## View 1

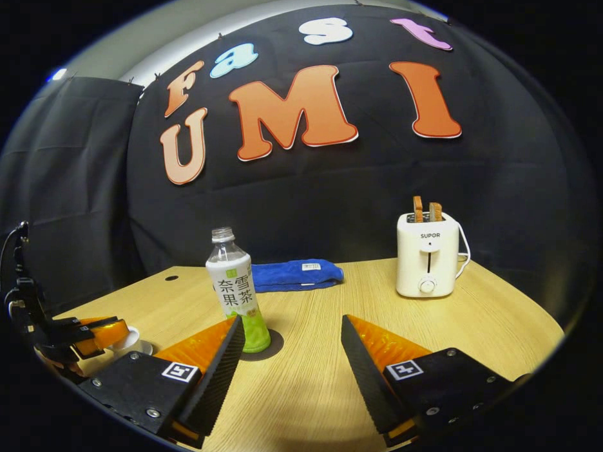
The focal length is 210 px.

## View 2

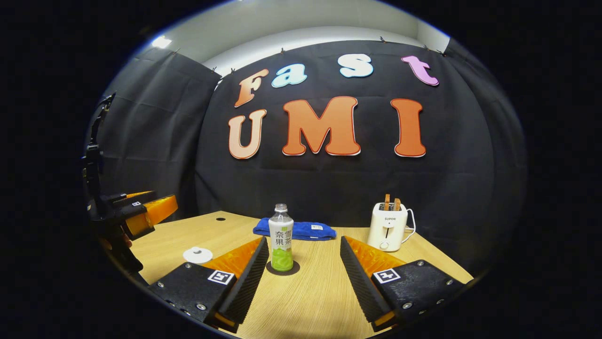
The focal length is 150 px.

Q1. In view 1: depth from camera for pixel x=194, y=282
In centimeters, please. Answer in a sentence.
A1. I'd say 56.9 cm.

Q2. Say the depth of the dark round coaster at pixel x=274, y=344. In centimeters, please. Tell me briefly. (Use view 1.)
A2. Maybe 27.5 cm.

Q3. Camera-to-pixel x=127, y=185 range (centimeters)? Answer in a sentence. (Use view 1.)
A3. It's roughly 79.2 cm from the lens.

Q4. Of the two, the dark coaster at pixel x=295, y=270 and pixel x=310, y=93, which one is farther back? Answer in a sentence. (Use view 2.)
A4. Pixel x=310, y=93 sits farther back.

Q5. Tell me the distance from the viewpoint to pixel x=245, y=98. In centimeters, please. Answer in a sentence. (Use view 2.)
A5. The depth is 84.3 cm.

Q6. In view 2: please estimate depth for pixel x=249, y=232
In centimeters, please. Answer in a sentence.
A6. Its depth is about 57.4 cm.

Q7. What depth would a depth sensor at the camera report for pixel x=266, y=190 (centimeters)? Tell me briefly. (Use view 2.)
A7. About 74.2 cm.

